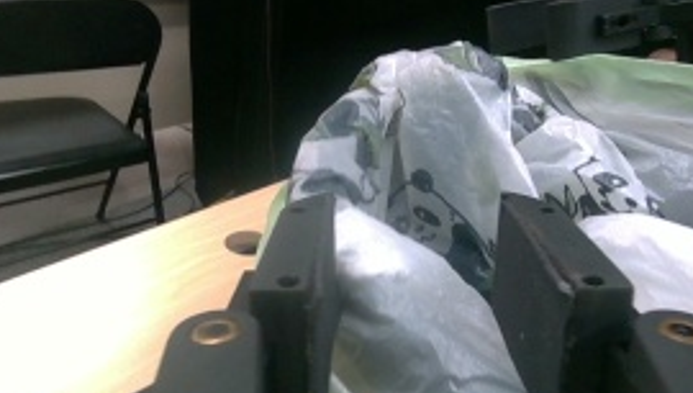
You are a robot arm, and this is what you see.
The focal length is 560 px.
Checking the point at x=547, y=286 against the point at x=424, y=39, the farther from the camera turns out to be the point at x=424, y=39.
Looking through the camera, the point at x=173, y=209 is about 1.84 metres away.
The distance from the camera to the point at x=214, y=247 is 0.58 metres.
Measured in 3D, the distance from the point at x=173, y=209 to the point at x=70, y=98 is 0.49 metres.
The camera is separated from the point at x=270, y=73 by 1.64 metres.
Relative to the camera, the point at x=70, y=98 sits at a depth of 1.49 metres.
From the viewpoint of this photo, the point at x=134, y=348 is 0.44 metres away.
